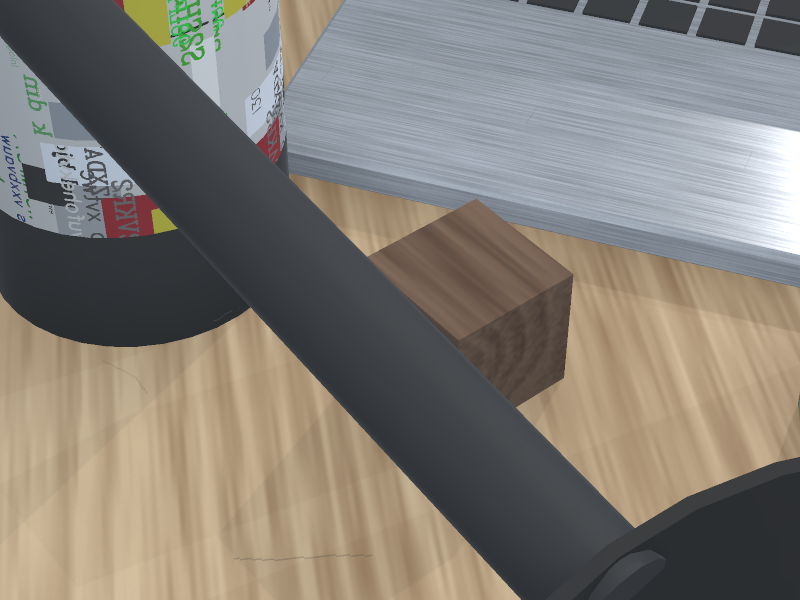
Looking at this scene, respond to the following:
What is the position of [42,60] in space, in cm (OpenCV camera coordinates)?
(-7.1, -4.7, 34.1)

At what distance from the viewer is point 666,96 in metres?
0.535

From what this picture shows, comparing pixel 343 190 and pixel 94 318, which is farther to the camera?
pixel 343 190

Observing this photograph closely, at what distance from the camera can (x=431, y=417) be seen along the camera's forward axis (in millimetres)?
292

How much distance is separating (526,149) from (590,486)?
9.41 inches

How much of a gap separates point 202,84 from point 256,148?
0.101m

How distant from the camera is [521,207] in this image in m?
0.502

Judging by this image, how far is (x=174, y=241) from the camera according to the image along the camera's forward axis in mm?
450

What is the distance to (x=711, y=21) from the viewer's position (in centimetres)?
56.2

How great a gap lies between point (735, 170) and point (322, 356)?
0.783 feet

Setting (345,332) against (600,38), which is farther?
(600,38)

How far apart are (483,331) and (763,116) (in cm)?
15.1

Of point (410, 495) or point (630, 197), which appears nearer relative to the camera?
point (410, 495)

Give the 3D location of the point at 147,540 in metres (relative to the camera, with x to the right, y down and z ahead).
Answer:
(-0.062, 0.059, 0.424)

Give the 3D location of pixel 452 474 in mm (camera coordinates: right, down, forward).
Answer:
(9, 29, 289)

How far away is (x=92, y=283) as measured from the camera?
457mm

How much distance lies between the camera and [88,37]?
336 millimetres

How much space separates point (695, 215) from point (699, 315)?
0.102 ft

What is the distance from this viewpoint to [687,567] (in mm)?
293

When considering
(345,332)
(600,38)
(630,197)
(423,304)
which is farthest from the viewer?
(600,38)

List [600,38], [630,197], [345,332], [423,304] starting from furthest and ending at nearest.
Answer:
[600,38]
[630,197]
[423,304]
[345,332]

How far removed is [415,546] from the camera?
16.64 inches

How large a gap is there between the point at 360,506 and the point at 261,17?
0.410 ft
